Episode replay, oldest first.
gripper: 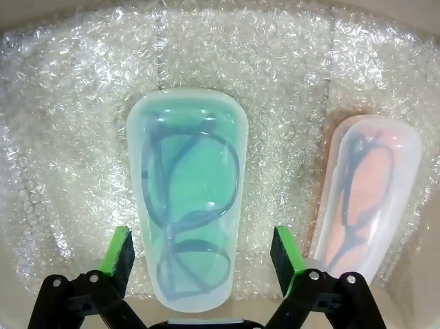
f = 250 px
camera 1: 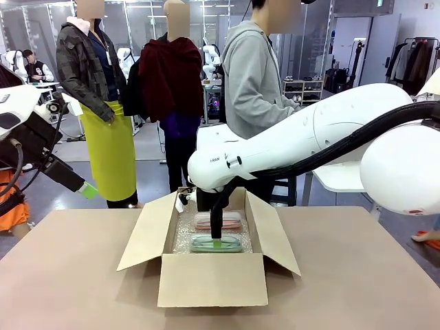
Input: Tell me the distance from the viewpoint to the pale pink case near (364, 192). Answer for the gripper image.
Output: Roughly 13.3 cm.
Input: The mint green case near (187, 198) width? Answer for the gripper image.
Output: Roughly 6.8 cm.
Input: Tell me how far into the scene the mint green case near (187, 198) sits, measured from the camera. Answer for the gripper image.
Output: Roughly 13.2 cm.
